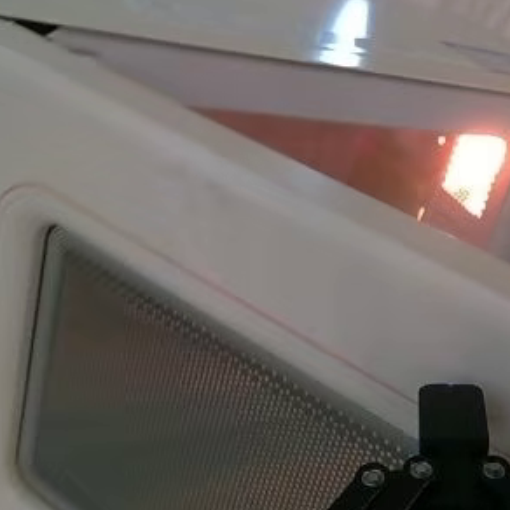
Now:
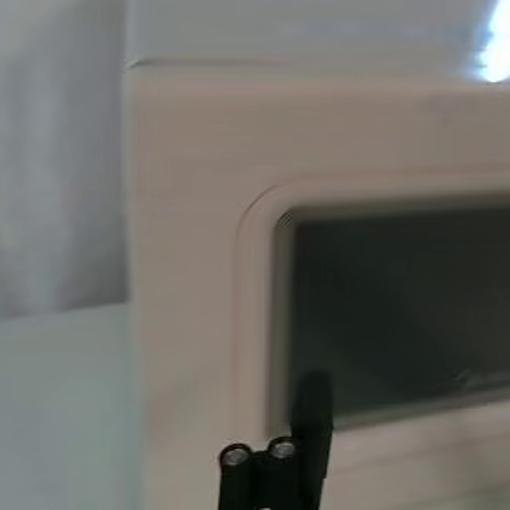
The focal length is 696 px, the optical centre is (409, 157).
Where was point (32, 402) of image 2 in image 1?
out of view
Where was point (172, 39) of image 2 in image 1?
out of view
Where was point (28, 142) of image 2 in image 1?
out of view
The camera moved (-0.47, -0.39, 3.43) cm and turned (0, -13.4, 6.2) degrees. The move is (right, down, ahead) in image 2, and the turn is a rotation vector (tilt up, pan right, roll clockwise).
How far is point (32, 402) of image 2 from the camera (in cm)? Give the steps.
In image 1: out of view, so can't triangulate
Depth ≈ 43.0 cm
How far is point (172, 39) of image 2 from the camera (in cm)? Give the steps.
In image 1: out of view, so can't triangulate
Depth ≈ 28.3 cm
